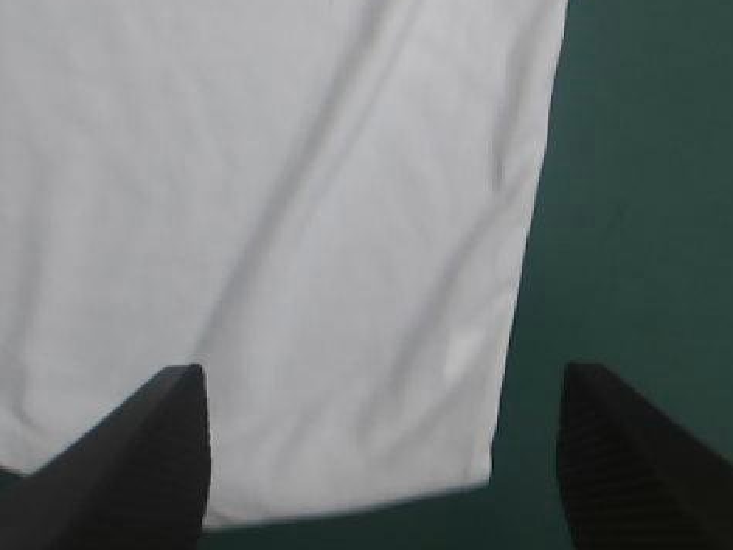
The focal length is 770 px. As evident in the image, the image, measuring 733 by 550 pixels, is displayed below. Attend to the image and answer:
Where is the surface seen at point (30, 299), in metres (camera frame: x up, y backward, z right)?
(-0.010, -0.324, -0.140)

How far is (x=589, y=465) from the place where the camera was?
0.356 feet

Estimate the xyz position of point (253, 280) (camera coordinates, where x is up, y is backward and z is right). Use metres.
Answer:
(-0.002, -0.319, -0.047)

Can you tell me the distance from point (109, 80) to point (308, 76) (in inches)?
3.33

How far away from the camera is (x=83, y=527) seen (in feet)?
0.257

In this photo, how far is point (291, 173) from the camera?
0.316 metres

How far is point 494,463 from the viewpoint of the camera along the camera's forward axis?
313 mm

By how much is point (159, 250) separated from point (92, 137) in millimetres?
56

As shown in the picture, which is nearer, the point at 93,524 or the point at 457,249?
the point at 93,524

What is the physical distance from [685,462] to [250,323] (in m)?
0.245

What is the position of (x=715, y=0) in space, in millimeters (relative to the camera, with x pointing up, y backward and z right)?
(109, -299, 138)

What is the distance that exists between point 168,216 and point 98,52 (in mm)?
77

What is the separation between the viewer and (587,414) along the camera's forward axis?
4.25 inches

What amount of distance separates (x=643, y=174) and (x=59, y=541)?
0.900 feet

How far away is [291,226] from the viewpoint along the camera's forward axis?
0.317 m

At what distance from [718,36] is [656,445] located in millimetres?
257

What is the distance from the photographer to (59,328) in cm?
32.4

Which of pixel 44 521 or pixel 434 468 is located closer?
pixel 44 521

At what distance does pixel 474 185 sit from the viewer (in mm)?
311

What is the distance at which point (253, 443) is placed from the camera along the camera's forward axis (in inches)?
12.71

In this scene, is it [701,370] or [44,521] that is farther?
[701,370]
